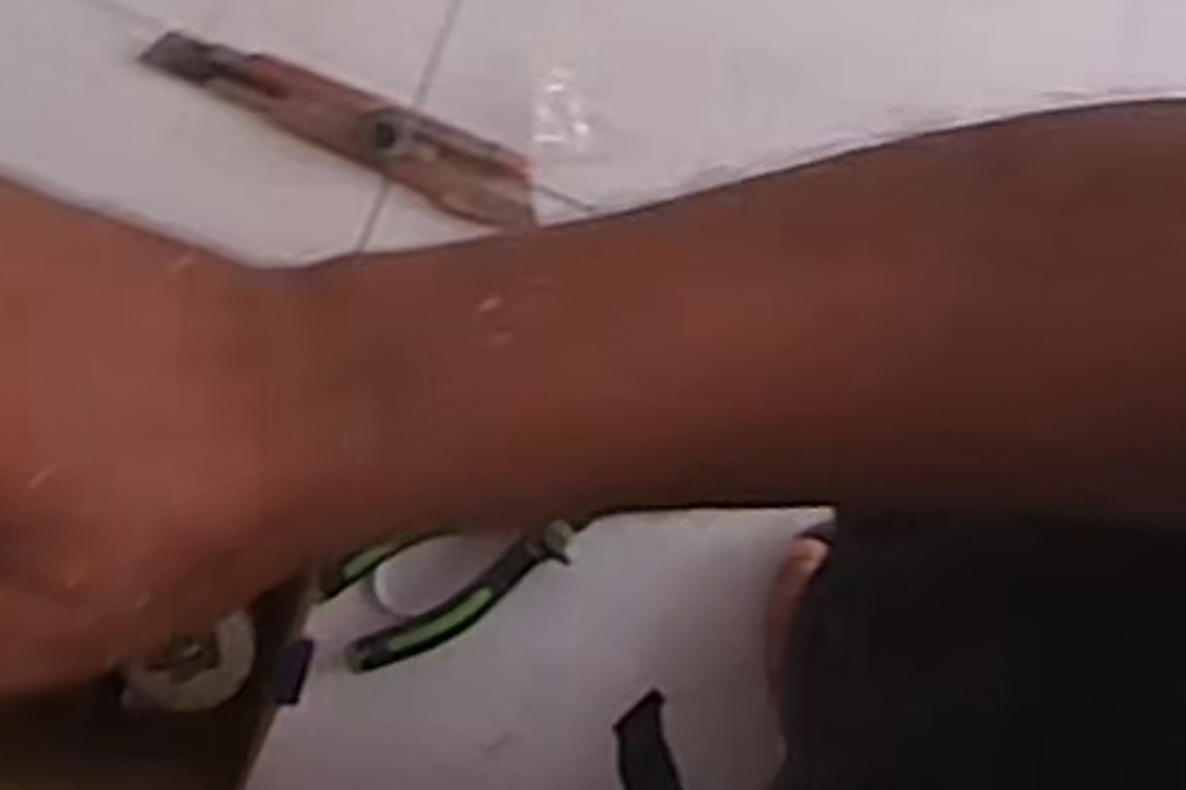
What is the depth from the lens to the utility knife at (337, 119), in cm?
67.6
